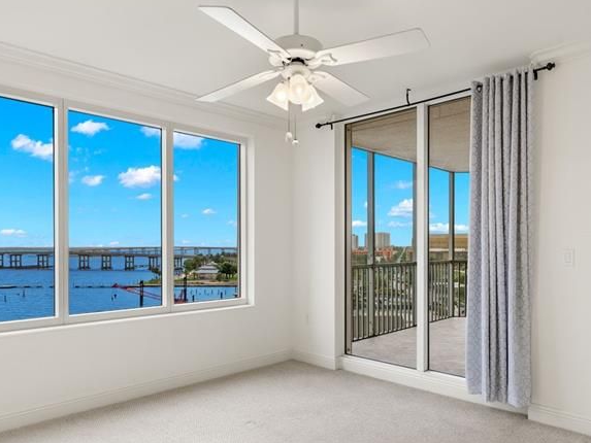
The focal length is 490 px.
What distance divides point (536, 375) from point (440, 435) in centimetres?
86

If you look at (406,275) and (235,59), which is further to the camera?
(406,275)

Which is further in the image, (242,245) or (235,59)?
(242,245)

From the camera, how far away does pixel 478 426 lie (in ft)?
10.8

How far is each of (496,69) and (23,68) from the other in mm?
3392

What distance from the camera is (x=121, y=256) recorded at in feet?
13.6

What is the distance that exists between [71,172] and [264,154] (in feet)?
6.13

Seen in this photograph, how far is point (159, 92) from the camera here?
4.20 m

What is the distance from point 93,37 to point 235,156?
1999 mm

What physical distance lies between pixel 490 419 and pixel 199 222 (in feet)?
9.93

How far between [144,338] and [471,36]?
3315mm

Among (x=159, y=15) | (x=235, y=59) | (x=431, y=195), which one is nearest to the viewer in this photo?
(x=159, y=15)

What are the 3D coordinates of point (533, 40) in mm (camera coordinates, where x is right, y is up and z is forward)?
(1548, 1161, 3226)

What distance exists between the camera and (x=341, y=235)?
4.94 meters

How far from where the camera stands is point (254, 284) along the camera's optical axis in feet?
16.0

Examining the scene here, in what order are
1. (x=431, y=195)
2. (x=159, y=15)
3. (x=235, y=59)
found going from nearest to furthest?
(x=159, y=15), (x=235, y=59), (x=431, y=195)

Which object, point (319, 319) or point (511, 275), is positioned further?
point (319, 319)

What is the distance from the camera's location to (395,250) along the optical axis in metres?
4.88

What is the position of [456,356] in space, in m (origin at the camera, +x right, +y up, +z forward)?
(1.56, -1.32, 4.60)

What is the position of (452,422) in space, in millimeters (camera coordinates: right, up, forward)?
(1120, -1441, 3347)

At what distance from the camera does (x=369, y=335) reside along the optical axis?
5.34 m

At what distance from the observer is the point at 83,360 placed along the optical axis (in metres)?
3.68

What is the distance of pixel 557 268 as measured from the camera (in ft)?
10.9
